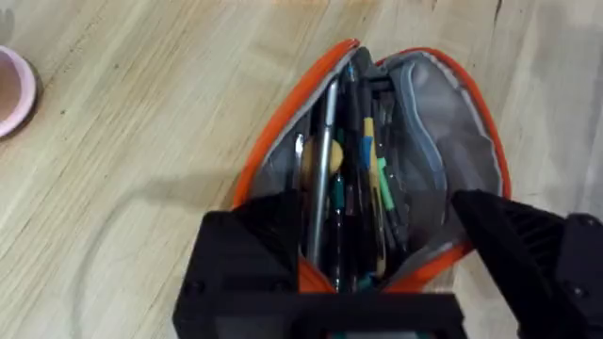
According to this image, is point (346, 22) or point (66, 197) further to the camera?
point (346, 22)

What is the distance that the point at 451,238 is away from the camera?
189 millimetres

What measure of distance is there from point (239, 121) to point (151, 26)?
111 mm

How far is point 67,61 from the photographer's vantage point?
272 millimetres

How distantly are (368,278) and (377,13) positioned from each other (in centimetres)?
23.5

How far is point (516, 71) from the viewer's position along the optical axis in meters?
0.320

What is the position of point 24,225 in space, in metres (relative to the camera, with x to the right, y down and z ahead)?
(-0.194, 0.037, 0.242)

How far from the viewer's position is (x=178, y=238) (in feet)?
0.825

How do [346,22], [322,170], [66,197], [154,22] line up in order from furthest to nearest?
[346,22]
[154,22]
[66,197]
[322,170]

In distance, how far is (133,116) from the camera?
10.56 inches

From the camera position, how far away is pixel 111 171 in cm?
25.7

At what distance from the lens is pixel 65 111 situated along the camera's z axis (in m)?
0.263

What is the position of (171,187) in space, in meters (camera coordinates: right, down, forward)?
(-0.096, 0.011, 0.259)

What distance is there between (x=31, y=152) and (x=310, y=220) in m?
0.212

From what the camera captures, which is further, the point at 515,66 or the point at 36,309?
the point at 515,66

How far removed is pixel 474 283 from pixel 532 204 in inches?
3.44

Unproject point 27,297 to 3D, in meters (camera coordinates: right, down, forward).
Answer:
(-0.183, 0.084, 0.232)

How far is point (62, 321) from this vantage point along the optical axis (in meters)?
0.231

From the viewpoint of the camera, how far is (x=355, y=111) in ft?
0.776

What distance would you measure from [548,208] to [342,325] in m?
0.285

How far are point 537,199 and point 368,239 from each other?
0.174 m

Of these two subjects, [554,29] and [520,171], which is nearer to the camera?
[520,171]

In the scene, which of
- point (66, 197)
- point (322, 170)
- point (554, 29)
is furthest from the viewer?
point (554, 29)
